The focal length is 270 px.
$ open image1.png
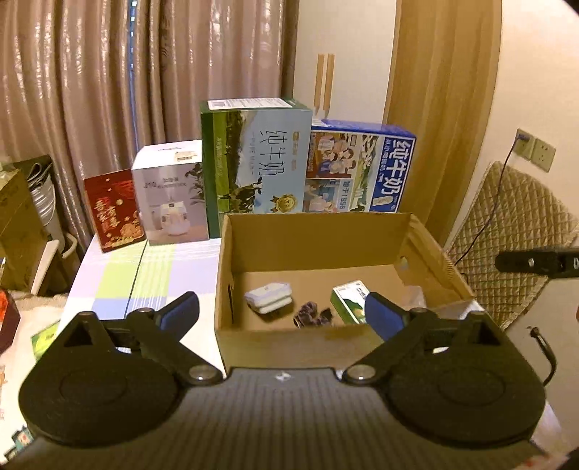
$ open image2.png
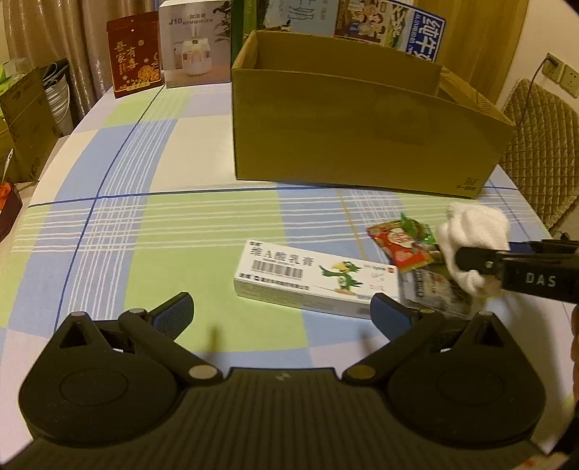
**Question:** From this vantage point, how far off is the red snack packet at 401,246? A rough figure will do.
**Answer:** 0.24 meters

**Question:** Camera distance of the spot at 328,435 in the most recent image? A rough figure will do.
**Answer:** 0.04 meters

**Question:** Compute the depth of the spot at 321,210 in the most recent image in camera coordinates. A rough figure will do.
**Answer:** 0.28 meters

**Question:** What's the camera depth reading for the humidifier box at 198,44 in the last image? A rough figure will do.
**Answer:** 0.40 meters

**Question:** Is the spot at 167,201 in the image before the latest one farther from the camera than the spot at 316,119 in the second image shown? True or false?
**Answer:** true

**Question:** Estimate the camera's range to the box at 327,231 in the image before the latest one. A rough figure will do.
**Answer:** 0.45 meters

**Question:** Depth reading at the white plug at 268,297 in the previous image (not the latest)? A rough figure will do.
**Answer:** 0.39 meters

